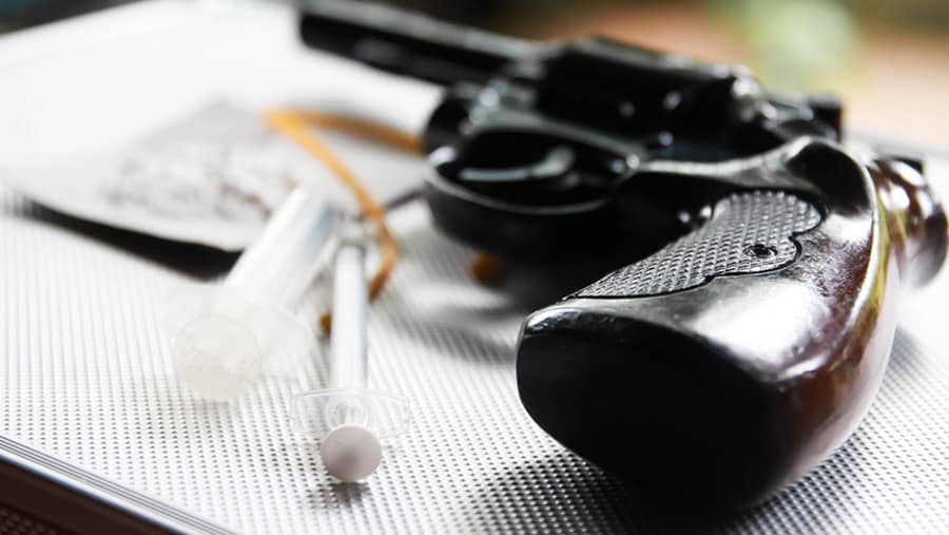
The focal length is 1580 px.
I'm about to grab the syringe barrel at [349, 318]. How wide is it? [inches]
0.2 inches
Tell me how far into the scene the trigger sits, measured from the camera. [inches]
12.7 inches
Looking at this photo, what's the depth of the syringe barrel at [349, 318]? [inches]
11.6 inches
